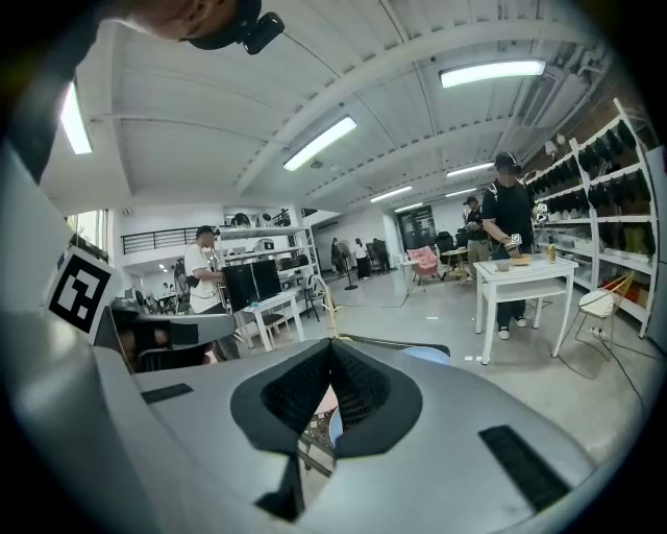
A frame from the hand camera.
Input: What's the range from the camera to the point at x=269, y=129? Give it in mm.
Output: 1585 millimetres
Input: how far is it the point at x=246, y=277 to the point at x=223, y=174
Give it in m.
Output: 2.036 metres
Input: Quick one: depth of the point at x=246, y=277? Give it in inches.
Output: 64.0 inches
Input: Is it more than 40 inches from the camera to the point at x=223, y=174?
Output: yep
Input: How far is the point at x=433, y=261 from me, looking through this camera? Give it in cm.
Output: 338.3 centimetres
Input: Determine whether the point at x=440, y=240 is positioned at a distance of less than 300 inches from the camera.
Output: yep
